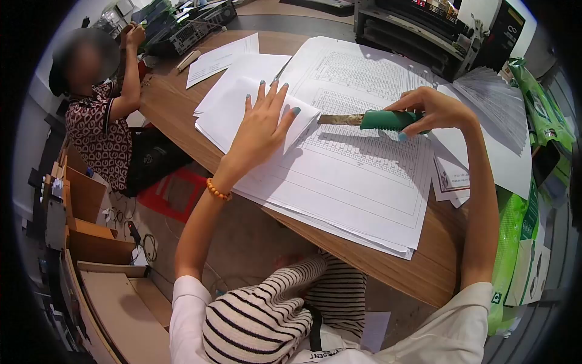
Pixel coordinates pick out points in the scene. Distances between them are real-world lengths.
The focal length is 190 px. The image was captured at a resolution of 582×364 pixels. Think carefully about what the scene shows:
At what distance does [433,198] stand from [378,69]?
27.8 cm

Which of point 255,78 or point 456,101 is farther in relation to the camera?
point 255,78

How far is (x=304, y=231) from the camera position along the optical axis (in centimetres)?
24.9

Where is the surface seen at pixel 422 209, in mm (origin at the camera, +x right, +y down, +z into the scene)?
(184, 38, 233)

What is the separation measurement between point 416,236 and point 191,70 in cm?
66.6

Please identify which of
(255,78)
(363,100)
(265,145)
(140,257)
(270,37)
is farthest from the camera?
(140,257)

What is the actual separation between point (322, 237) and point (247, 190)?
0.425 ft

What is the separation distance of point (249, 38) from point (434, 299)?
0.739 meters

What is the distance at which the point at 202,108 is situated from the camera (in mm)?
343

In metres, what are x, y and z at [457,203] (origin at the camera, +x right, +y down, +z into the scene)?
(0.259, 0.032, 0.223)

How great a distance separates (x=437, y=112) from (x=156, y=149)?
925 mm

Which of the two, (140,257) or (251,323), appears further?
(140,257)

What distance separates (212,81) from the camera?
0.372 meters

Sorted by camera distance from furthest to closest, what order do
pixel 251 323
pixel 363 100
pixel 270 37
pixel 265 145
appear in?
pixel 270 37 → pixel 363 100 → pixel 265 145 → pixel 251 323

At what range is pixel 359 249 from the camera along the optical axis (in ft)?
0.757

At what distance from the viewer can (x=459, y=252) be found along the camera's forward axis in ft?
0.648

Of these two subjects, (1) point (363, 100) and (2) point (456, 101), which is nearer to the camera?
(2) point (456, 101)

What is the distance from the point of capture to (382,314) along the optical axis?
0.760 m

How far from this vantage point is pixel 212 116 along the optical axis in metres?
0.327

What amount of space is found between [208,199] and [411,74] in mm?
460

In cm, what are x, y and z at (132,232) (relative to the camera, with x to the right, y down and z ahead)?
(-135.8, 39.1, 103.8)

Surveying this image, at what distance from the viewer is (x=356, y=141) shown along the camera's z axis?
0.276 m

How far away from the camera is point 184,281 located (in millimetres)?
203
